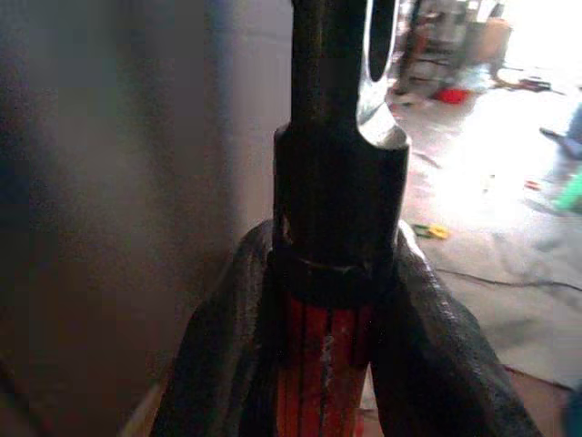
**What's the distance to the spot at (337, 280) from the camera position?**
65 millimetres.

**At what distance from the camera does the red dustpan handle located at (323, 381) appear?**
78 millimetres.

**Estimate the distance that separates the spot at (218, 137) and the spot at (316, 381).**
820 millimetres.

